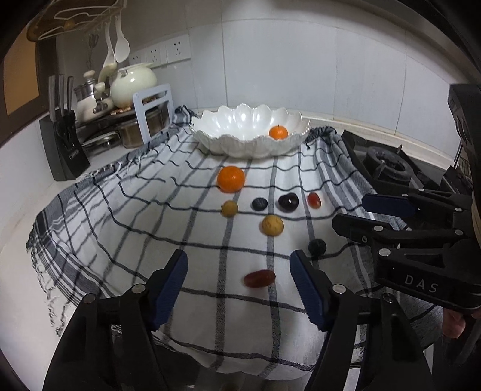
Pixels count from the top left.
If this image were a map with north pointing up, which of the dark blue berry or the oblong red grape at (258,278) would lie further north?
Answer: the dark blue berry
Trimming the picture strip by strip from its top, does the oblong red grape at (258,278) survive longer than the dark plum-like fruit at (288,201)?
Answer: yes
